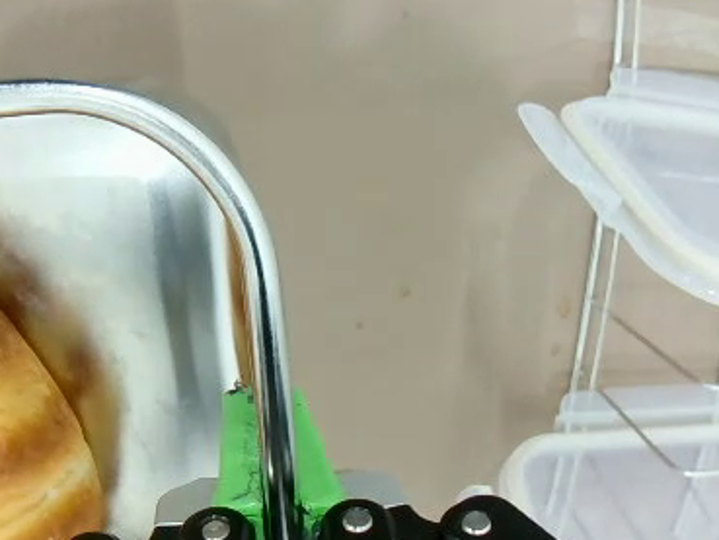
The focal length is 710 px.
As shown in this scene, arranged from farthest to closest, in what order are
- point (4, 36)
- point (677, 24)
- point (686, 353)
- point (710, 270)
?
point (686, 353) > point (677, 24) > point (4, 36) > point (710, 270)

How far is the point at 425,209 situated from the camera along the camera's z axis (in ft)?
1.033

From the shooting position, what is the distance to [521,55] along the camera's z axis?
296 millimetres

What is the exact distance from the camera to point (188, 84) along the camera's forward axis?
0.289 m

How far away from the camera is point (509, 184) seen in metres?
0.314

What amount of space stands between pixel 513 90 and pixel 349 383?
0.509ft

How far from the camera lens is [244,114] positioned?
295mm

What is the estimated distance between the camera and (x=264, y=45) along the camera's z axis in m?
0.287

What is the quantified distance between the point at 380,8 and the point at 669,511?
1.055ft

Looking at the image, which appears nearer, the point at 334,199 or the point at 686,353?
the point at 334,199

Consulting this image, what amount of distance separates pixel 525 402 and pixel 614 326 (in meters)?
0.059

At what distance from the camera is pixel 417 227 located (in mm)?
317

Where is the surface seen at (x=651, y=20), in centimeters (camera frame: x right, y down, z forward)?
(13.5, -11.4, 29.4)

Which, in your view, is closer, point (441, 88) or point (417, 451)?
point (441, 88)

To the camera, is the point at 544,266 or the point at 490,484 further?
the point at 490,484

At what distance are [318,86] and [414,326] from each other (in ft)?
0.388

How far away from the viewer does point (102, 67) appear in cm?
28.4

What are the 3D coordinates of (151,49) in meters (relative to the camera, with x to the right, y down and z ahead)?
(-0.087, -0.094, 0.283)

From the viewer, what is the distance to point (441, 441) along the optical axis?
0.353m

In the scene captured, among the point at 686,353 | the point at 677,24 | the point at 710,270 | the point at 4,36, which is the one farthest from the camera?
the point at 686,353

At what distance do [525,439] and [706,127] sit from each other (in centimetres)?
17.9

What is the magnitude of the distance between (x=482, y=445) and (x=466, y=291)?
3.36 inches

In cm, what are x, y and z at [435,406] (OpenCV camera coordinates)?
(3.8, 6.7, 34.6)
